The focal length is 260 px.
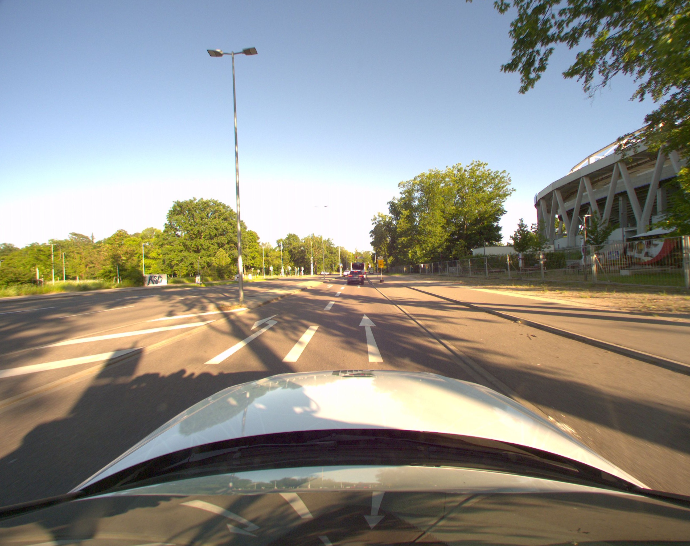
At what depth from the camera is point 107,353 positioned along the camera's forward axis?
506cm

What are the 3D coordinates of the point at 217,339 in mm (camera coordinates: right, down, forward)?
(-3114, 1582, 6081)

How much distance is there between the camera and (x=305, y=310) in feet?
34.0

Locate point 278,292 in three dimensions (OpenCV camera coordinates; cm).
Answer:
(-494, 143, 1773)

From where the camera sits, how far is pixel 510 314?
290 inches

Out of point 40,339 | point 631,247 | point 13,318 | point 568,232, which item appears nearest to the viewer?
point 40,339

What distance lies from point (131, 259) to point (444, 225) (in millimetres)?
55432

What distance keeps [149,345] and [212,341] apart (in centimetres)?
120

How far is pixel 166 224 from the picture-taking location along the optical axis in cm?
5862

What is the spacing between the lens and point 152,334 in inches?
256

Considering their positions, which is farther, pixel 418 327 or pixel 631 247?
pixel 631 247

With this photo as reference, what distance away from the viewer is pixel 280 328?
23.0 feet

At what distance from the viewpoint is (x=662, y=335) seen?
15.3 ft

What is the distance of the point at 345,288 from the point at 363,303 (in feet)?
36.7

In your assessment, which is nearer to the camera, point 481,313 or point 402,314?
point 481,313

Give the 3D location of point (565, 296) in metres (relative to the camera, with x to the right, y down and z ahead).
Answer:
(8.45, 0.96, 10.10)

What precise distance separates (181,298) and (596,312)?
19615 mm

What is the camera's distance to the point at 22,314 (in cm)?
1015

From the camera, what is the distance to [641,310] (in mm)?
6744

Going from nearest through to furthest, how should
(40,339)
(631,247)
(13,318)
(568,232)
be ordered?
(40,339) → (13,318) → (631,247) → (568,232)

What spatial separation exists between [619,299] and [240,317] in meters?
12.7

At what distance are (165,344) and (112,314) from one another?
685 cm
